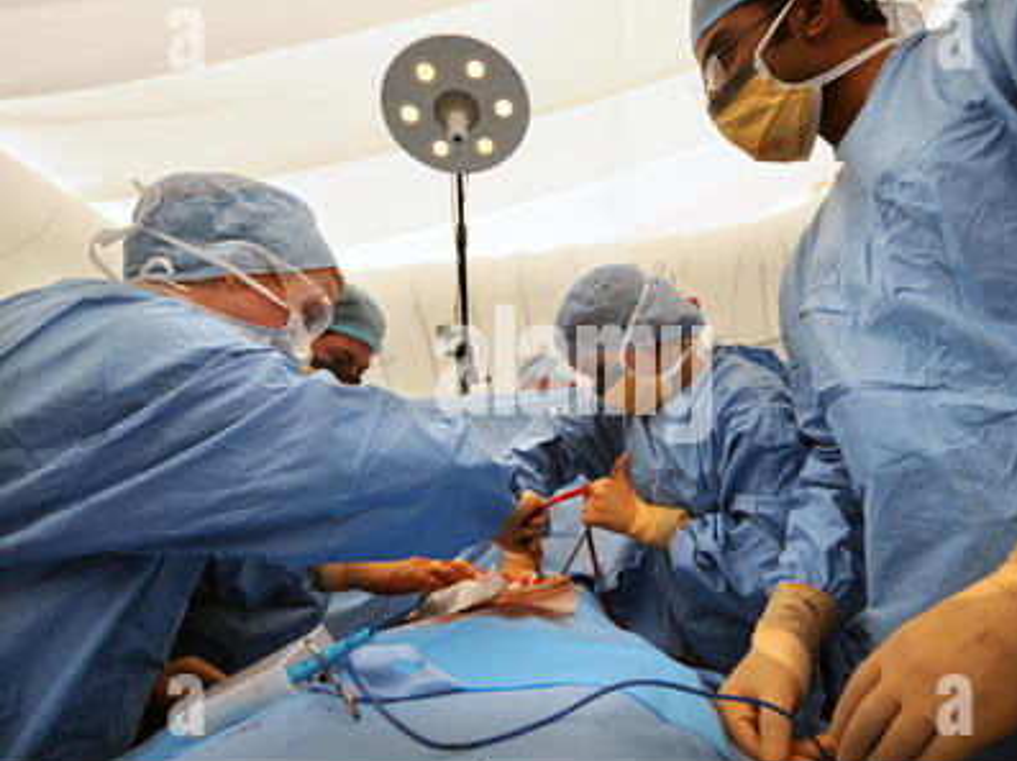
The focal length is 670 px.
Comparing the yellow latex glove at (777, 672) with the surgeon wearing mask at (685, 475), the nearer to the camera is the yellow latex glove.
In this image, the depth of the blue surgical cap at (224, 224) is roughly 35 inches.
